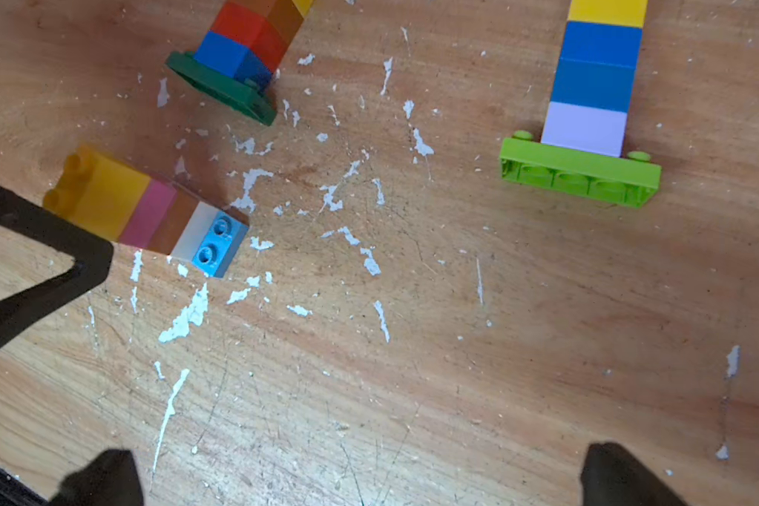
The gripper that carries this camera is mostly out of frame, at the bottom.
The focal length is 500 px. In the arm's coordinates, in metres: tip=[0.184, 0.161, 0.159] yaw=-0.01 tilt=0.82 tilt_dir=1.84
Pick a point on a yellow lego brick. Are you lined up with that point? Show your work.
Yellow lego brick: at (609, 3)
Going straight down, the gripper lands at: (453, 410)
Error right in the picture ≈ 0.082 m
Error up in the picture ≈ 0.166 m
Picture right, in the arm's axes = (cos(yaw), sin(yaw)) = (cos(-0.01), sin(-0.01)) = (1.000, -0.010)
Picture up, in the arm's axes = (-sin(yaw), cos(yaw)) = (0.010, 1.000)
Move = error right × picture right + error up × picture up = 0.082 × (1.000, -0.010) + 0.166 × (0.010, 1.000) = (0.084, 0.165) m
Target = tip + move = (0.184, 0.161) + (0.084, 0.165) = (0.268, 0.326) m
Length of the move = √(0.084² + 0.165²) = 0.185 m
Lined up (within 0.02 m)? 0.185 ≥ 0.02, so no
